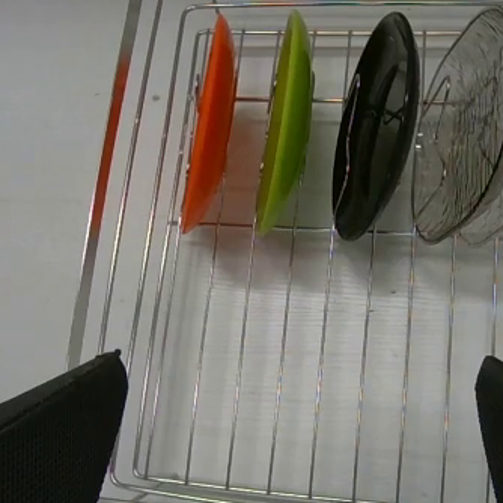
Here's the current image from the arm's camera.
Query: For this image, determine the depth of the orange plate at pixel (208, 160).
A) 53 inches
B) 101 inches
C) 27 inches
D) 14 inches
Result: D) 14 inches
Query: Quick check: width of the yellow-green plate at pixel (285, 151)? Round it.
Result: 1 inch
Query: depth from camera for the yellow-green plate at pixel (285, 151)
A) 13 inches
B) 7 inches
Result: A) 13 inches
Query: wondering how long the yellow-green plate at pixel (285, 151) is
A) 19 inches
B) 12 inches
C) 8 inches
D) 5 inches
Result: D) 5 inches
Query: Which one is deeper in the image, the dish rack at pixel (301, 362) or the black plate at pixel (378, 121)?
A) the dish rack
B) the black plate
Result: A) the dish rack
